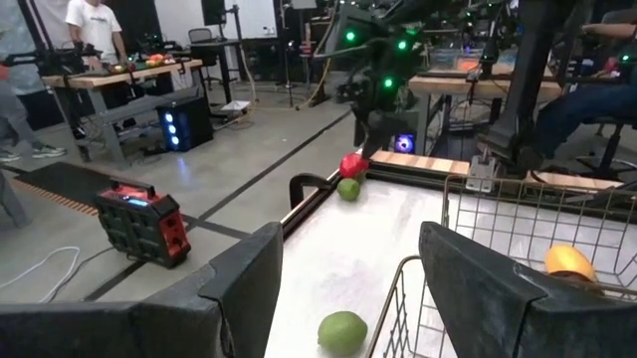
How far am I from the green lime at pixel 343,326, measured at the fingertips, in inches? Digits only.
12.3
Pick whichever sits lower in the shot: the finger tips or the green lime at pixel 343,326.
the green lime at pixel 343,326
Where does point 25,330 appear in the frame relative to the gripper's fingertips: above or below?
below
